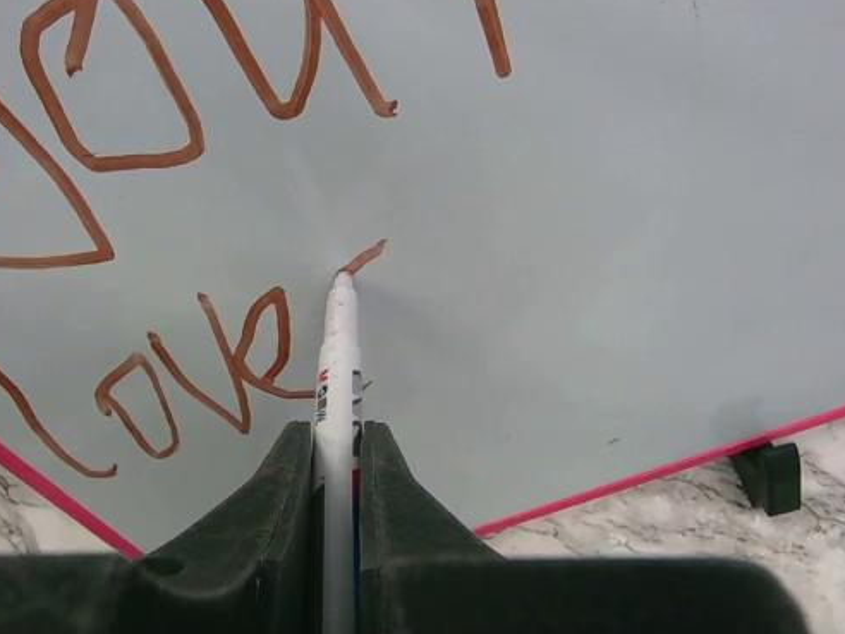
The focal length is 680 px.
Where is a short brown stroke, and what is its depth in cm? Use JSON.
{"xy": [78, 2], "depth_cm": 12.7}
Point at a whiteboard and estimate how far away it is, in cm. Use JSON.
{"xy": [634, 179], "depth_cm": 17.4}
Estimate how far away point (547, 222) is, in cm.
18.0
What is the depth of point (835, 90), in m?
0.164
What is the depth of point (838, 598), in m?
0.265
